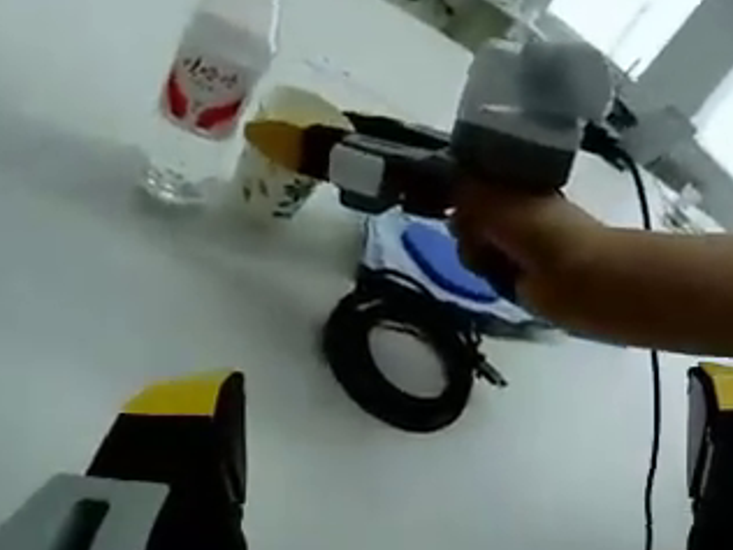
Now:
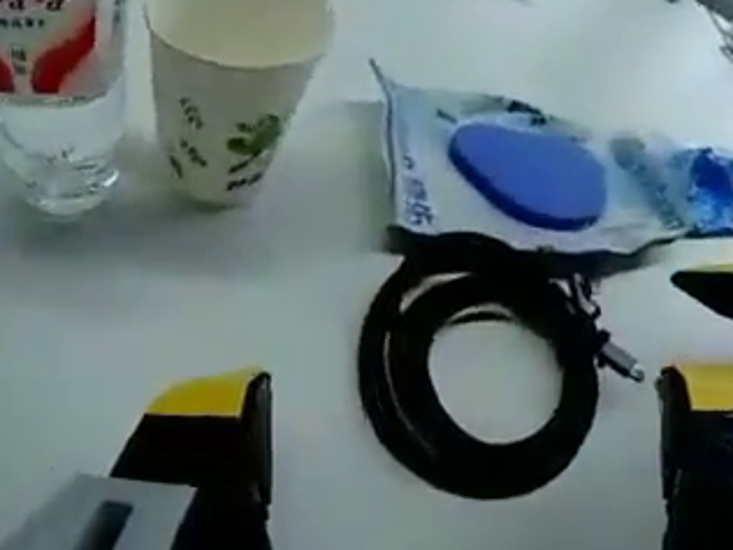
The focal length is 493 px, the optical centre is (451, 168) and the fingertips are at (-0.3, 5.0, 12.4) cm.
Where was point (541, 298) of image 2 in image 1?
[442, 331]
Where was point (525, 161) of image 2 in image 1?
[447, 252]
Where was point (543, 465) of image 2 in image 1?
[436, 418]
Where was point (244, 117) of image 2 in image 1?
[299, 175]
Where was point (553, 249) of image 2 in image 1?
[457, 304]
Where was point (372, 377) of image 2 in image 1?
[331, 341]
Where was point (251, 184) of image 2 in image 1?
[285, 218]
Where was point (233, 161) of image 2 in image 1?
[283, 198]
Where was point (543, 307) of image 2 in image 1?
[443, 336]
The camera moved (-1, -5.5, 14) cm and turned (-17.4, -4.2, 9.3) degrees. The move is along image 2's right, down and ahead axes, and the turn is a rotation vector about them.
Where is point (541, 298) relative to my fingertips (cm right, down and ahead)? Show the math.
In image 1: (442, 331)
Lens distortion: small
Without the rotation = (442, 331) rotated by (17.4, 4.2, -9.3) degrees = (491, 173)
Parallax in y = 173 - 298 = -125 px
Pixels from centre = 173 - 168 = 5 px
Depth = (focal length · move down - pixels from centre · move ahead) / parallax = (493 · (-5.5) - 5 · 14) / (-125) = (-2711.5 - 70) / (-125) = -2781.5 / (-125) = 22.3 cm
Right of the camera ≈ 4.2 cm
Down from the camera ≈ 6.1 cm
From the fingertips = (right, down, depth) - fingertips = (4.2, 6.1, 22.3) - (-0.3, 5.0, 12.4) = (4.5, 1.1, 9.9) cm
If I closed now, would that point be between the fingertips? no
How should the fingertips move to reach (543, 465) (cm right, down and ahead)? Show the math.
In image 1: (436, 418)
Lens distortion: large, but it has little effect on this depth
Without the rotation = (436, 418) rotated by (17.4, 4.2, -9.3) degrees = (497, 248)
Parallax in y = 248 - 465 = -217 px
Pixels from centre = 248 - 168 = 80 px
Depth = (focal length · move down - pixels from centre · move ahead) / parallax = (493 · (-5.5) - 80 · 14) / (-217) = (-2711.5 - 1120) / (-217) = -3831.5 / (-217) = 17.7 cm
Right of the camera ≈ 3.9 cm
Down from the camera ≈ 12.5 cm
From the fingertips = (right, down, depth) - fingertips = (3.9, 12.5, 17.7) - (-0.3, 5.0, 12.4) = (4.2, 7.5, 5.3) cm
If I closed now, would that point be between the fingertips? no
